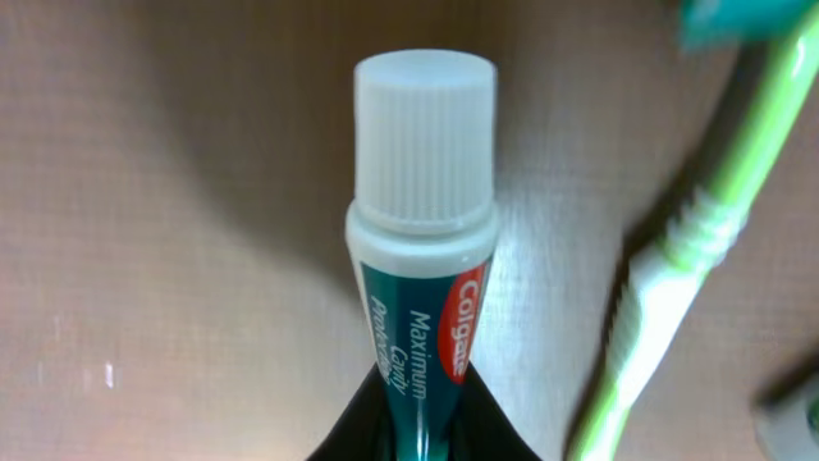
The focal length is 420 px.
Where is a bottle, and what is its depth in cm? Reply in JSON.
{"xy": [422, 213], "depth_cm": 5.6}
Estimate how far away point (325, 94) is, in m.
0.07
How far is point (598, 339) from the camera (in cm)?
10.3
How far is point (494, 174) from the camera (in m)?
0.07
